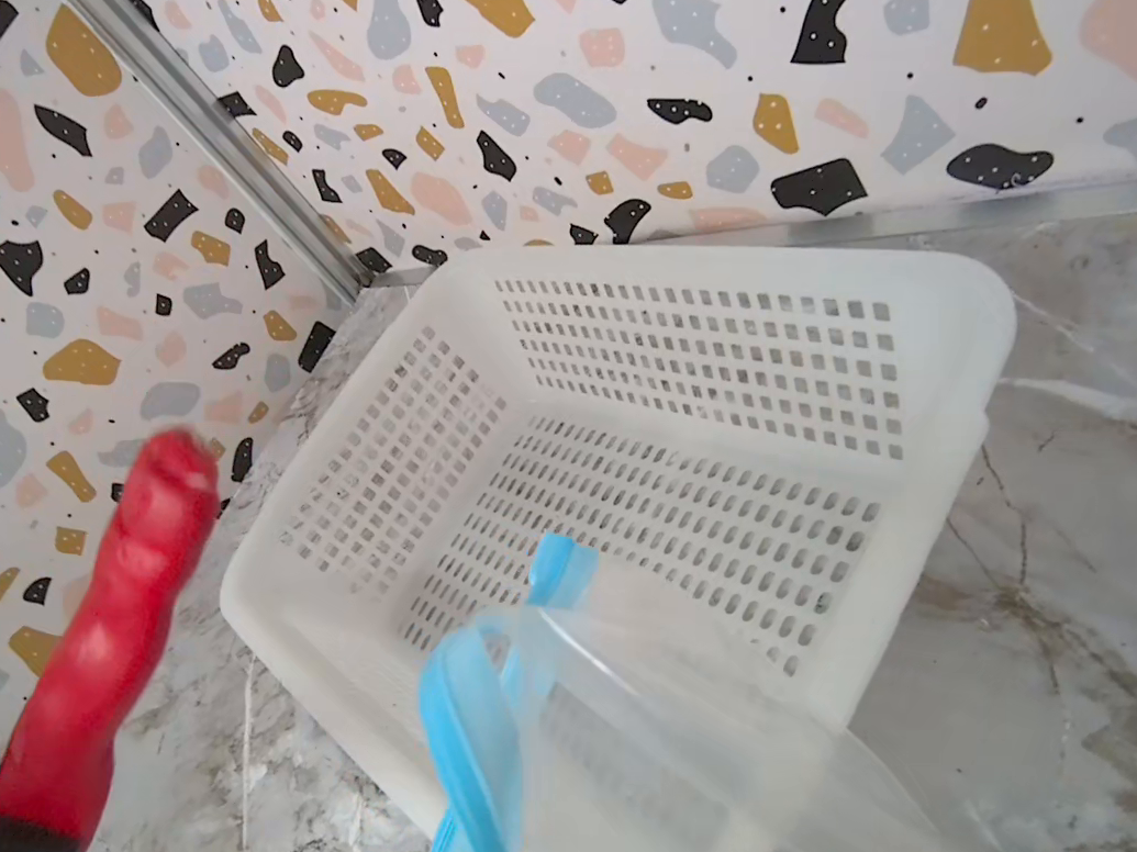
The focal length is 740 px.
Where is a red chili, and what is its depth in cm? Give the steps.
Position in the image: (54, 769)
Endpoints: (36, 824), (192, 436)
Size in the image = sqrt((192 - 36)^2 + (824 - 436)^2) = 418 px
True size ≈ 10.6 cm
Depth = focal length * true size / size in the image = 740 * 10.6 / 418 = 18.8 cm
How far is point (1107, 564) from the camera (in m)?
0.28
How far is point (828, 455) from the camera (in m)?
0.36
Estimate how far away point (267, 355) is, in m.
0.80
